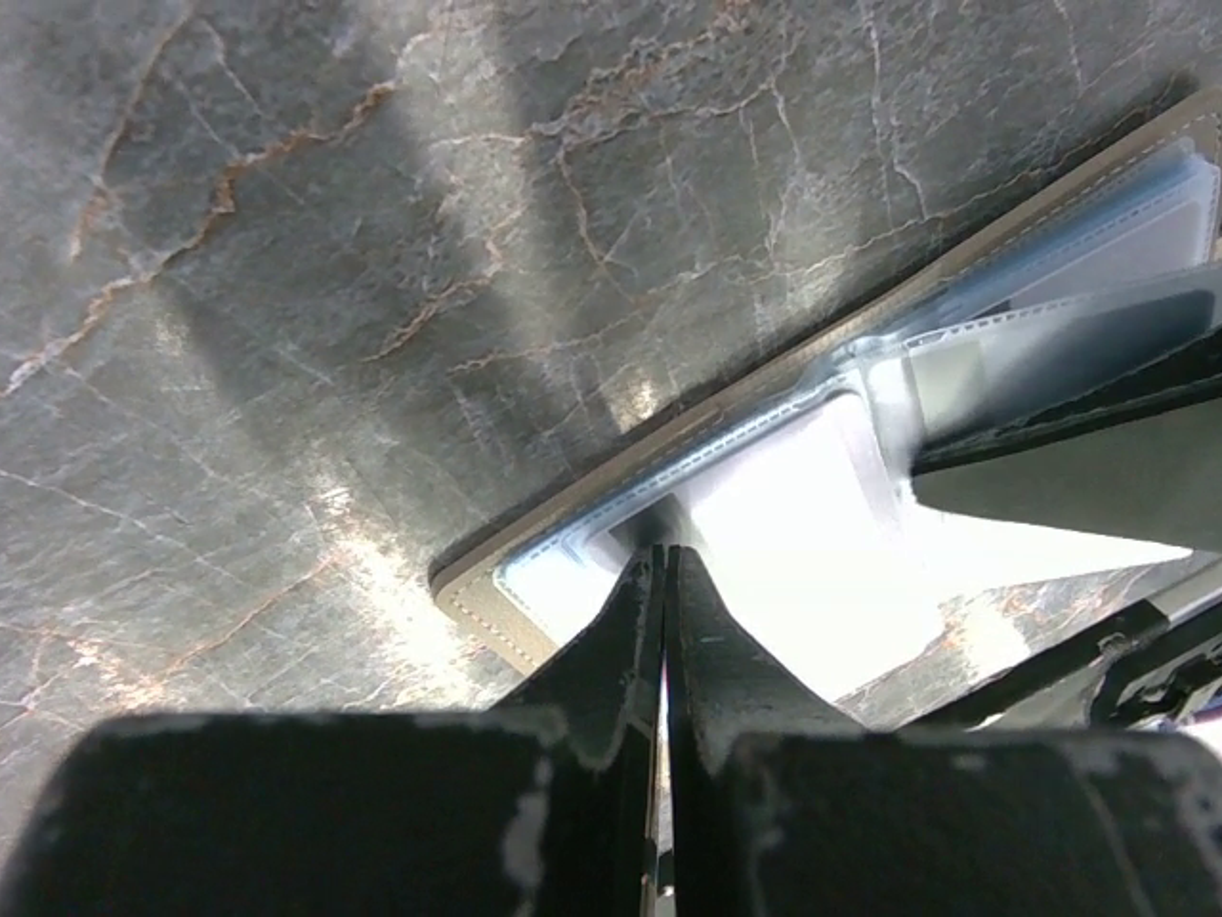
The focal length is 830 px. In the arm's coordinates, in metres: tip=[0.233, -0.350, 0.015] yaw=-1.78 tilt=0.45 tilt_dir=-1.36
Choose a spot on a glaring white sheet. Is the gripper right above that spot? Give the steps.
Glaring white sheet: pixel (797, 543)
Spot straight below the gripper: (647, 535)
Offset right in the image ≈ 0.030 m
Offset up in the image ≈ -0.010 m
Image right, in the arm's axes = (cos(yaw), sin(yaw)) = (cos(-1.78), sin(-1.78)) = (-0.208, -0.978)
Image up, in the arm's axes = (-sin(yaw), cos(yaw)) = (0.978, -0.208)
Move = offset right × image right + offset up × image up = 0.030 × (-0.208, -0.978) + (-0.010) × (0.978, -0.208) = (-0.016, -0.027) m
Goal = tip + move = (0.233, -0.350) + (-0.016, -0.027) = (0.217, -0.377) m
Length of the move = √((-0.016)² + (-0.027)²) = 0.031 m
Lined up (within 0.02 m)? 0.031 ≥ 0.02, so no
